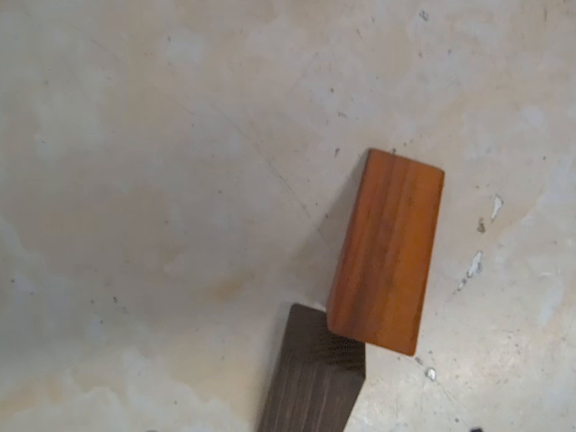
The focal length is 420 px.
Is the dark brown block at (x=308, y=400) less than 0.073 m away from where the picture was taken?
no

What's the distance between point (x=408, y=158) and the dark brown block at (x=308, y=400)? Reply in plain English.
Point (x=408, y=158) and the dark brown block at (x=308, y=400) sit about 0.087 m from each other.

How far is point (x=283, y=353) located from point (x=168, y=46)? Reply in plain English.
A string stretched from point (x=283, y=353) to point (x=168, y=46) would measure 0.111 m.

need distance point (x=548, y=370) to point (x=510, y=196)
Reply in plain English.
Point (x=548, y=370) and point (x=510, y=196) are 0.063 m apart.

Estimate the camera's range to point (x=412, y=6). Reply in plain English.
The z-distance from the camera to point (x=412, y=6) is 0.151 m.

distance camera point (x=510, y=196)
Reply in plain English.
Relative to the camera, point (x=510, y=196) sits at a depth of 0.154 m.

